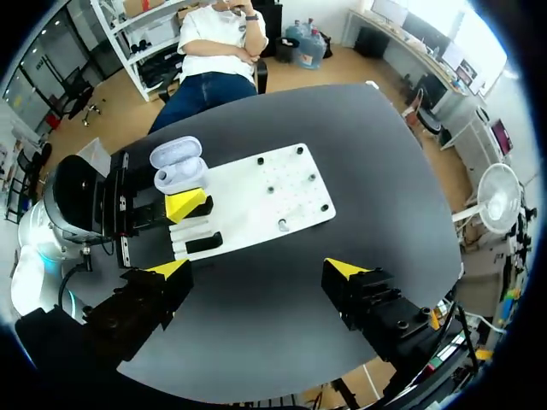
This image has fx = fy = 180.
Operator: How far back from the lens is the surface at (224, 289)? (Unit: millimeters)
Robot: Its depth is about 277 millimeters.
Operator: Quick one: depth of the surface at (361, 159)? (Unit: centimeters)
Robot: 34.7 centimeters or so.
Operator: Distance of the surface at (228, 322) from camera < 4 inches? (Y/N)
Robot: N.
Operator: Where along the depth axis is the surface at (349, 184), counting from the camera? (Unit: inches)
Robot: Estimated at 13.0 inches.
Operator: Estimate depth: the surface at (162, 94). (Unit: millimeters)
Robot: 722 millimeters, roughly.
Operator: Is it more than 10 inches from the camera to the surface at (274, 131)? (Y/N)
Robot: Y.
